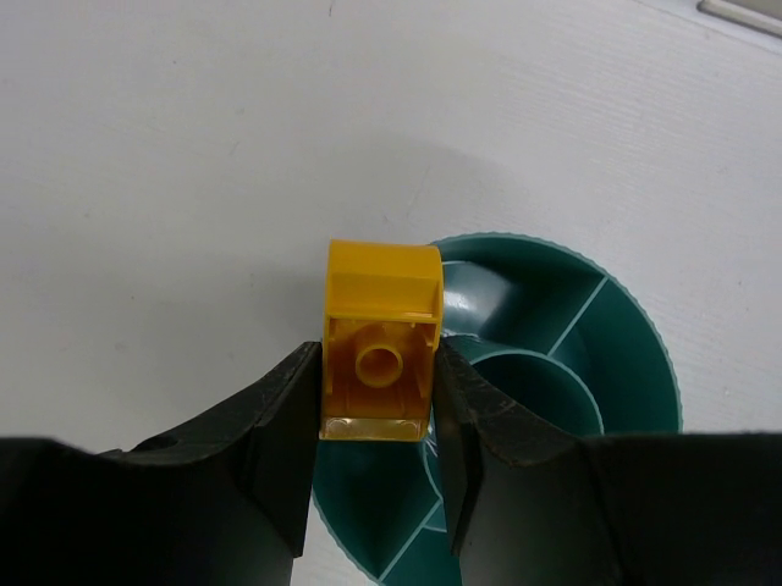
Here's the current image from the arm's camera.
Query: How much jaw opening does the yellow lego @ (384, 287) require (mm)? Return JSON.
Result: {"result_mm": 31}
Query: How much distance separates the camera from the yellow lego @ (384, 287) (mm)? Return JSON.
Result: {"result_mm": 127}
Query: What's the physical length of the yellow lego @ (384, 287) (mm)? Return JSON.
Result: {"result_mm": 56}
